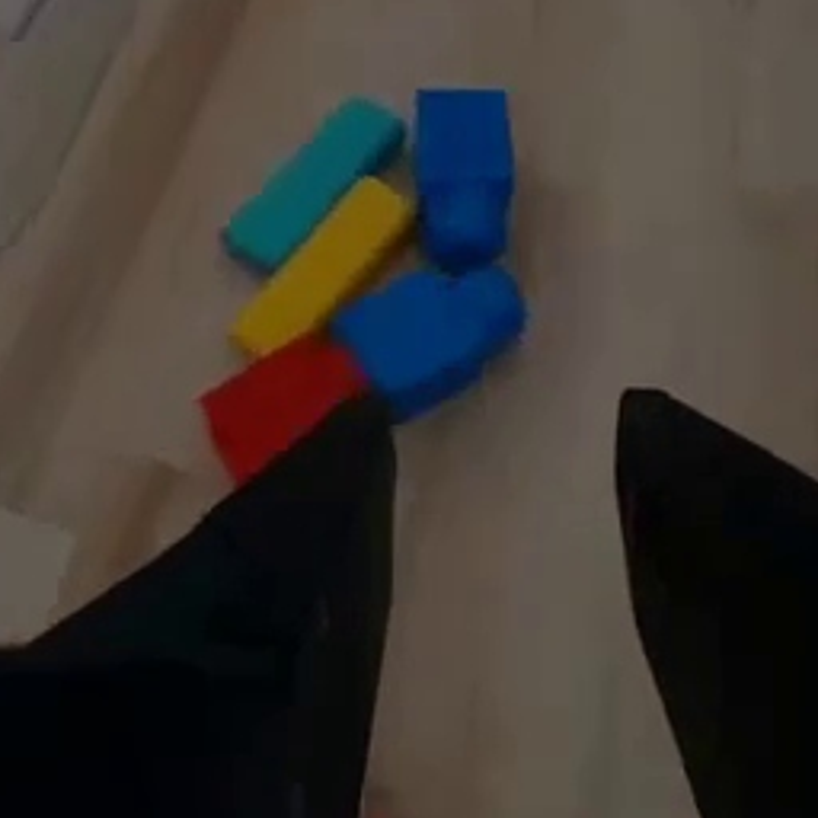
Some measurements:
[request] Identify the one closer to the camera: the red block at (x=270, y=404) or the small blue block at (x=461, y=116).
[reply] The red block.
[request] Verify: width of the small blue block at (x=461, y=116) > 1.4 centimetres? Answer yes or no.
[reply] Yes.
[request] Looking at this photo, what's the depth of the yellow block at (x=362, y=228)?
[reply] Around 34.9 centimetres.
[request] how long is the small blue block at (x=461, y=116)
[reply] Around 6.4 centimetres.
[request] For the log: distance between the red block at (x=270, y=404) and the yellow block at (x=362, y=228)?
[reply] Around 7.5 centimetres.
